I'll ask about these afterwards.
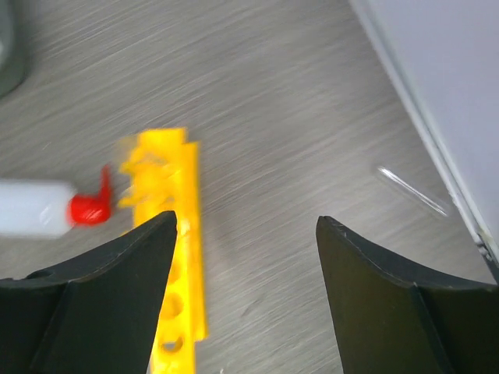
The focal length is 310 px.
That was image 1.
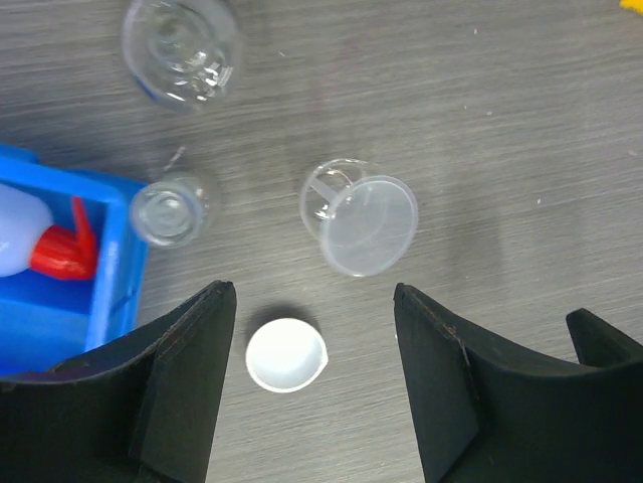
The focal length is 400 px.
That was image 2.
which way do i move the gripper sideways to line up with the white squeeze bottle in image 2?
left

